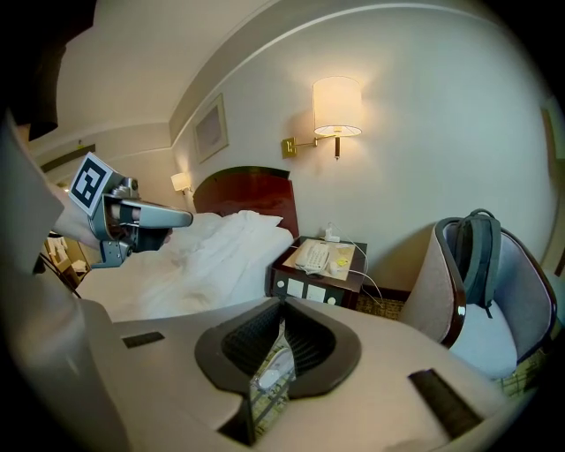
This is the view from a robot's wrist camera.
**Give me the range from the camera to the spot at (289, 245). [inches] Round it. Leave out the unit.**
40

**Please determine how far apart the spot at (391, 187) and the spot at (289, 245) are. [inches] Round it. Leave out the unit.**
31

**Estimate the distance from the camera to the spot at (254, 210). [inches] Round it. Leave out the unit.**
50

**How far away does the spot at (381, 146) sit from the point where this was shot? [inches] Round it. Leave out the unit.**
22

